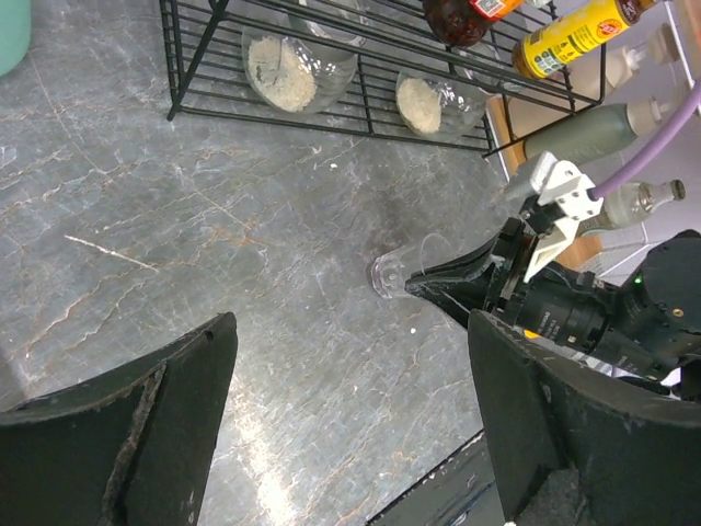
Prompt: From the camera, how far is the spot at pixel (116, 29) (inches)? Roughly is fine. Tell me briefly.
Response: 14 inches.

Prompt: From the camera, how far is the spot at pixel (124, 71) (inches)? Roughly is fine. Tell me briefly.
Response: 14 inches.

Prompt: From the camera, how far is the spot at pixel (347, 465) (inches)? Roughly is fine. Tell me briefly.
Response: 16 inches.

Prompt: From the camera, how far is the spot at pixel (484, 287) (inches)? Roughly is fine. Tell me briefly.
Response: 13 inches.

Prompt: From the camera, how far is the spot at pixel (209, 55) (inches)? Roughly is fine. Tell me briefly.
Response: 16 inches.

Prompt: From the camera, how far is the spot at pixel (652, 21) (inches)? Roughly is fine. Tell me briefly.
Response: 19 inches.

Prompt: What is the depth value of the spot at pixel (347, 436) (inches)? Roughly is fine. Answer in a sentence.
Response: The spot at pixel (347, 436) sits about 17 inches away.

